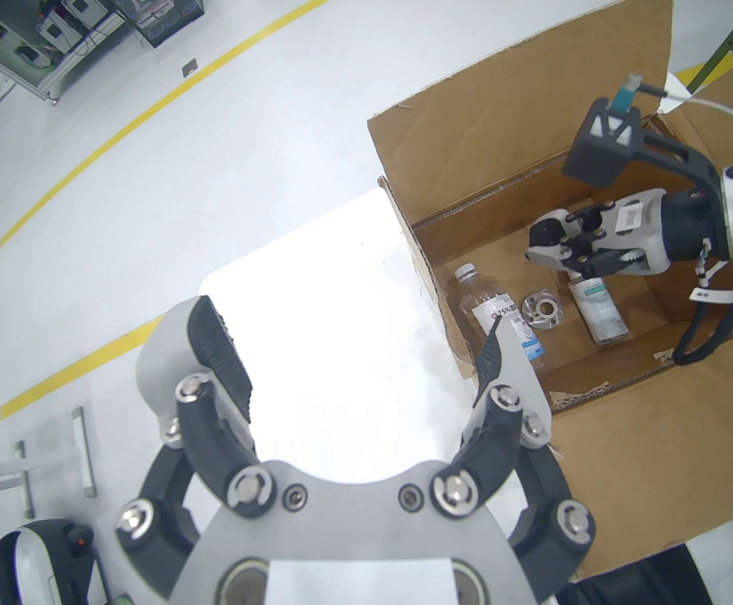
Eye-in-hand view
Input: So is point (377, 549) further from the camera than 9.9 cm, would you say?
A. No
B. Yes
Output: A
Input: How far is point (264, 123) from me, looking through this camera?
A. 309 cm
B. 145 cm
Output: B
Input: is point (223, 74) nearer to camera compared to point (442, 347)
A. Yes
B. No
Output: B
Input: Any idea how far point (393, 215) is from point (99, 93)?
A. 298 cm
B. 138 cm
Output: A
Input: Please compare point (99, 93) and point (393, 215) and say which is nearer to the camera.
A. point (393, 215)
B. point (99, 93)
Output: A
Input: What is the Euclidean distance between point (442, 347) and point (264, 123)?
A. 281 cm
B. 159 cm
Output: B
